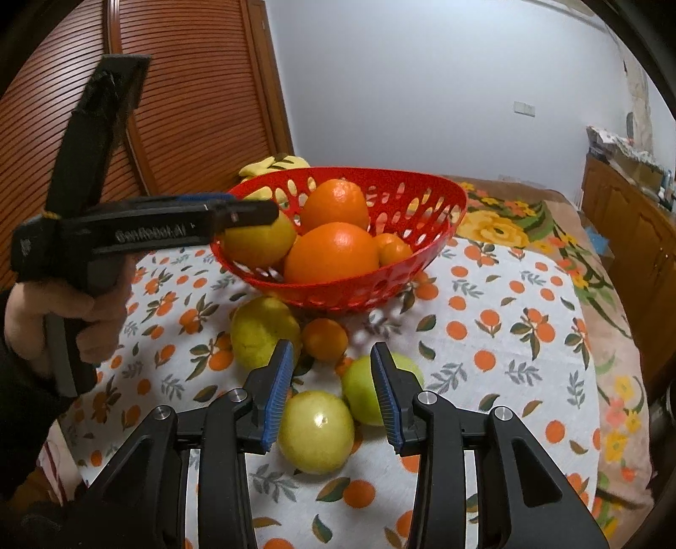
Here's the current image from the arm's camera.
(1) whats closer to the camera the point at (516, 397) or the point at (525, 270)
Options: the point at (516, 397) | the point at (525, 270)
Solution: the point at (516, 397)
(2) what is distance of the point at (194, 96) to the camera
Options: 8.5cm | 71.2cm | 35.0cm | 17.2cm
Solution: 71.2cm
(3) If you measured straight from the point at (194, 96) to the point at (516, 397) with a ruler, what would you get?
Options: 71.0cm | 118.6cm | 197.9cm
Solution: 118.6cm
